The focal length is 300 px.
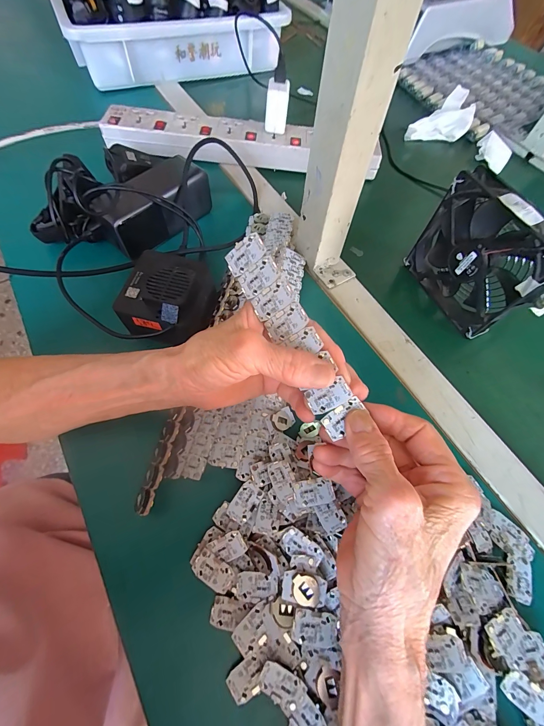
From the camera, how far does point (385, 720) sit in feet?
0.436

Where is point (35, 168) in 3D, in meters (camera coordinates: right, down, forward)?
(-0.361, -0.297, 0.457)

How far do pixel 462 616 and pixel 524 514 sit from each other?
0.353ft

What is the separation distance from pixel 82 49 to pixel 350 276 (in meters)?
0.566

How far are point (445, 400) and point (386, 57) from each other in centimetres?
27.1

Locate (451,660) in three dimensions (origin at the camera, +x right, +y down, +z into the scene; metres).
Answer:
(0.113, 0.187, 0.189)

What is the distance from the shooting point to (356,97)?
20.5cm

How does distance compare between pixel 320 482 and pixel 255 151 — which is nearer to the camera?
pixel 320 482

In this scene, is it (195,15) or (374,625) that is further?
(195,15)

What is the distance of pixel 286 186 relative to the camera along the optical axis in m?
0.444

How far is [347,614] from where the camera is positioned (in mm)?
156

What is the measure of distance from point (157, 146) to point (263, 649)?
0.568 metres

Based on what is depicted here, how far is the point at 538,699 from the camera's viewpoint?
7.59 inches

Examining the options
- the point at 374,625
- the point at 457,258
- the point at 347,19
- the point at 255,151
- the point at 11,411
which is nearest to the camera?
the point at 374,625

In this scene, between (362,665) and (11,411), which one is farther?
(11,411)

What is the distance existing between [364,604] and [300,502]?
0.257ft

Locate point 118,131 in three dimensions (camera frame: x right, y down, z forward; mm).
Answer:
(-211, -317, 410)

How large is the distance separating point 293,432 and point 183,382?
0.385ft

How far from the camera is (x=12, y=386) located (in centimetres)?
22.2

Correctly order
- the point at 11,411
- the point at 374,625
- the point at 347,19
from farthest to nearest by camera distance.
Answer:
1. the point at 11,411
2. the point at 347,19
3. the point at 374,625

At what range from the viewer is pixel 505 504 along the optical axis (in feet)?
0.832

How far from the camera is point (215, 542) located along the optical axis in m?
0.220

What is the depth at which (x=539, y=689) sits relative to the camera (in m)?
0.193
